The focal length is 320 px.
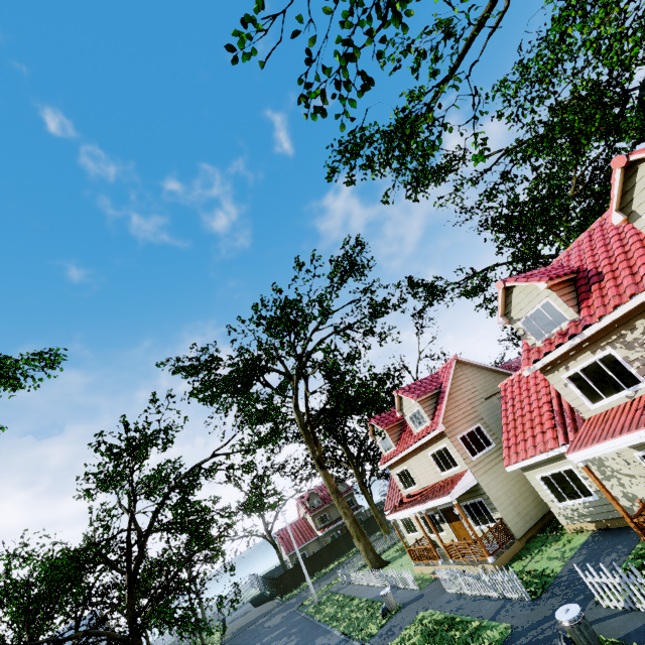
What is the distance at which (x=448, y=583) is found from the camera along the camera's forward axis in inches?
603

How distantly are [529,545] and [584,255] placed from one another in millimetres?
13368

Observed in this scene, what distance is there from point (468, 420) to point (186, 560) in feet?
54.1

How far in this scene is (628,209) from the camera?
923 cm

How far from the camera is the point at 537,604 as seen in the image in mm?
10992

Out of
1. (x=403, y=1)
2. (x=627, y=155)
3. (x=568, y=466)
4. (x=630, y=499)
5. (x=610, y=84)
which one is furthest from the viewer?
(x=610, y=84)

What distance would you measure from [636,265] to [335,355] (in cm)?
1645

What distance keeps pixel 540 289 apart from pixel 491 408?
34.5 ft

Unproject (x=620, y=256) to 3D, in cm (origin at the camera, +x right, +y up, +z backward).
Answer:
(969, 215, -1049)

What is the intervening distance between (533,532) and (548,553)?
2.63 meters

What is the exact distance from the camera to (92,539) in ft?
51.5

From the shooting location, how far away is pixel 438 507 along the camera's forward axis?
2003cm

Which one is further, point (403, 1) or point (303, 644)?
point (303, 644)

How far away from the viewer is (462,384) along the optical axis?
2033cm

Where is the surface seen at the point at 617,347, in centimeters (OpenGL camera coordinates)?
(937, -78, -1025)

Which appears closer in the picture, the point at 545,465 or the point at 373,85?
the point at 373,85

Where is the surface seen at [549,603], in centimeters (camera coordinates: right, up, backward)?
(754, -931, -1070)

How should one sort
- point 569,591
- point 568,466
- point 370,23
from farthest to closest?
point 568,466 → point 569,591 → point 370,23

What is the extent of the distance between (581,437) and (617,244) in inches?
261

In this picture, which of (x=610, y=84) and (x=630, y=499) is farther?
(x=610, y=84)

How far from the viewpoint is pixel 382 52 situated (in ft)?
16.6

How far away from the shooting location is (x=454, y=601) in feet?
47.5

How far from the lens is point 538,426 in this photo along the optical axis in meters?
14.4
